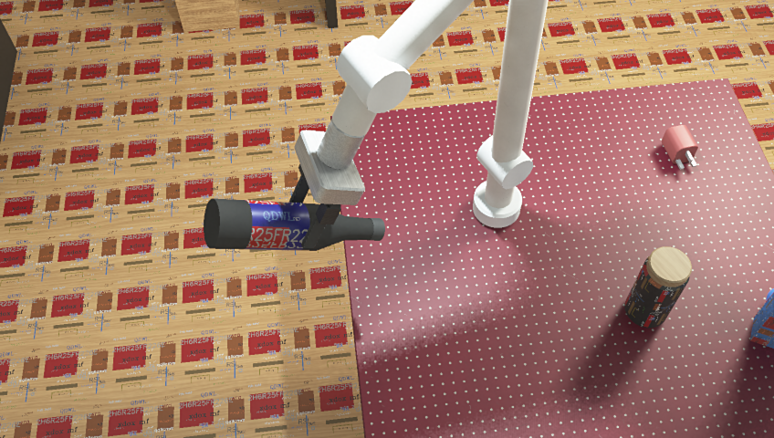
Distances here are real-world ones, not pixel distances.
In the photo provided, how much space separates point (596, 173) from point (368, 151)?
0.38 meters

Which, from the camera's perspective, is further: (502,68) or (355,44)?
(502,68)

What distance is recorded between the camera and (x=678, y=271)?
1096 millimetres

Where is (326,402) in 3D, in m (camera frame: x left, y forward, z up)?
(0.135, 1.829, -0.410)

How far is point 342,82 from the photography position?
2.37 metres

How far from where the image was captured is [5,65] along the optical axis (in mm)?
2338

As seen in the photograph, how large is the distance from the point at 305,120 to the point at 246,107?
0.18 metres

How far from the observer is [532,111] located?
143.4 centimetres

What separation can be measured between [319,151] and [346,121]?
0.200ft

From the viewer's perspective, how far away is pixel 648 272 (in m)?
1.11

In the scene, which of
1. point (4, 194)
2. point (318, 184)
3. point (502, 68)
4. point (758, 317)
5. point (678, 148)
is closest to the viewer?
point (318, 184)

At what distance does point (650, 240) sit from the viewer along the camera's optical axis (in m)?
1.28

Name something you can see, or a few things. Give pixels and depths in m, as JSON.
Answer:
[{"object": "charger", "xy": [680, 145], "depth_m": 1.335}, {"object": "jar", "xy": [658, 286], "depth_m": 1.104}]

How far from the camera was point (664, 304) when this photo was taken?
1.13 m

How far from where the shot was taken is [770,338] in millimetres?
1162

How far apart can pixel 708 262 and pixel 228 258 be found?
1183 mm

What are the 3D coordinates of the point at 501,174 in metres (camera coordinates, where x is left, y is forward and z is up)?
(-0.165, 1.184, 0.064)

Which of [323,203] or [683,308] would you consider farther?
[683,308]
